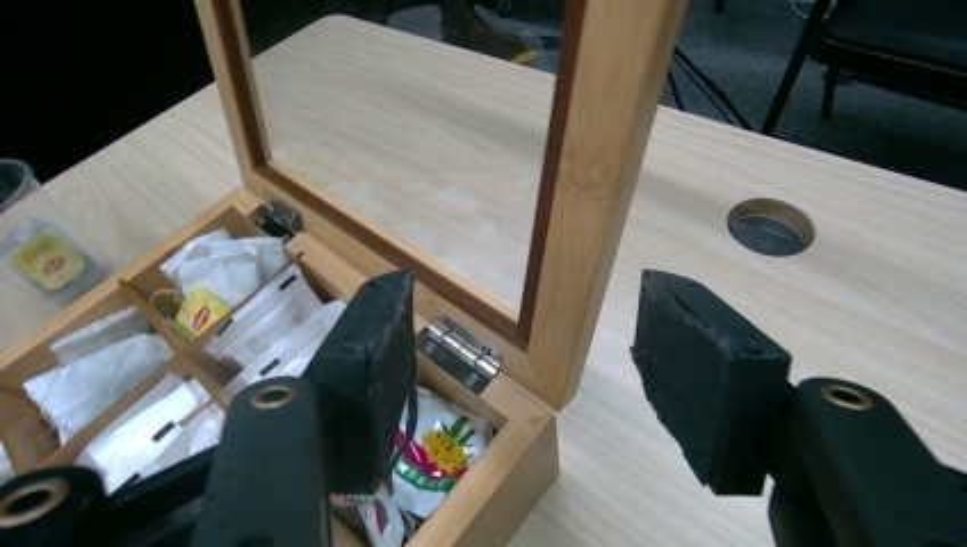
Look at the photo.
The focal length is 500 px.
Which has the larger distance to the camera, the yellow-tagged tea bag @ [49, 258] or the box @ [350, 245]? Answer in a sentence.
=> For the yellow-tagged tea bag @ [49, 258] versus the box @ [350, 245], the deeper object is the yellow-tagged tea bag.
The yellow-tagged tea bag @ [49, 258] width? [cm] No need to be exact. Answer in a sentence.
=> The true width of the yellow-tagged tea bag @ [49, 258] is 4 cm.
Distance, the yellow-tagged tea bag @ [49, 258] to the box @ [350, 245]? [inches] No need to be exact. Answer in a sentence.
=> The Euclidean distance from the yellow-tagged tea bag @ [49, 258] to the box @ [350, 245] measures 10 in.
